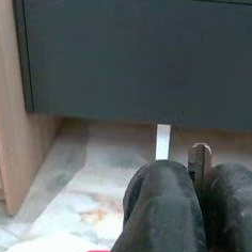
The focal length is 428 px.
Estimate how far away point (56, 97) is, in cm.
107.9
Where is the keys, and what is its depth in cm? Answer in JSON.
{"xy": [197, 159], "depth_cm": 9.5}
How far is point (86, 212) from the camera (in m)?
1.124
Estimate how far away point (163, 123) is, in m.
1.108
